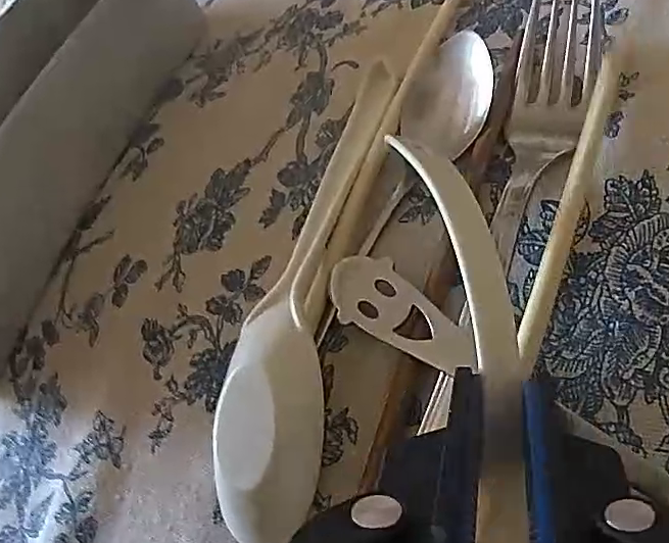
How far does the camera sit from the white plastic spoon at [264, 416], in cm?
Around 14.5 centimeters.
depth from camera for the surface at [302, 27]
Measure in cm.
Around 24.9 centimeters.
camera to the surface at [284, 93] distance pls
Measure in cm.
Around 23.1 centimeters.
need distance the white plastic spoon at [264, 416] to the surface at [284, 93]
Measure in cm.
Around 13.2 centimeters.
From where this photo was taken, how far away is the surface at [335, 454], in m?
Around 0.150 meters.
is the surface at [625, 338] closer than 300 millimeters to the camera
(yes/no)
Yes.
